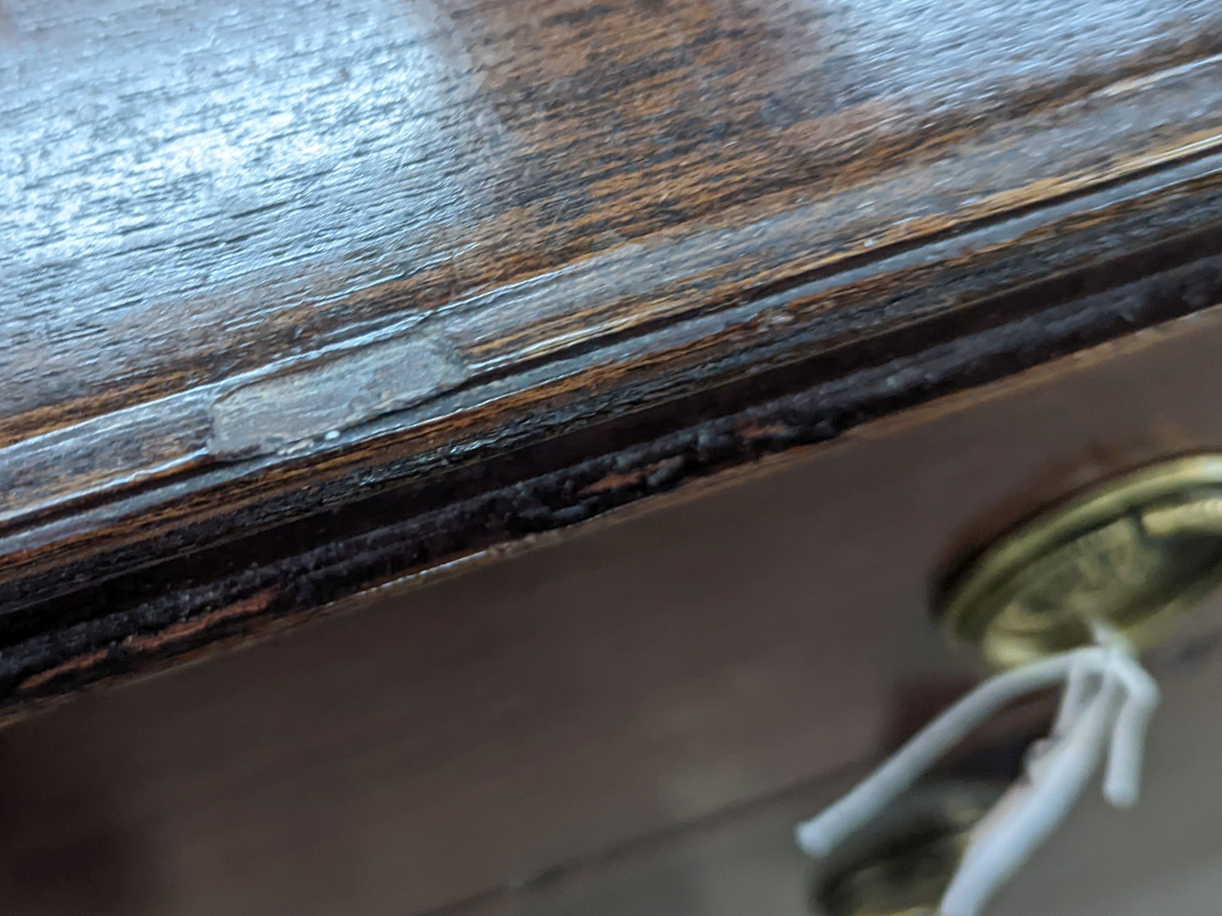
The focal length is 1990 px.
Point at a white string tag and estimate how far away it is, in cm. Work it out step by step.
Location: (1046, 765)
Edges: (810, 854), (1153, 683)
Size in the image = sqrt((1153 - 810)^2 + (854 - 683)^2) = 383 px
True size ≈ 6.3 cm
Depth = focal length * true size / size in the image = 1990 * 6.3 / 383 = 32.7 cm
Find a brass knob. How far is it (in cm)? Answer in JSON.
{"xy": [902, 870], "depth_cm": 37.3}
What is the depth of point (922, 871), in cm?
37.3
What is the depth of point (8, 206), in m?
0.242
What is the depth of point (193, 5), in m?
0.253
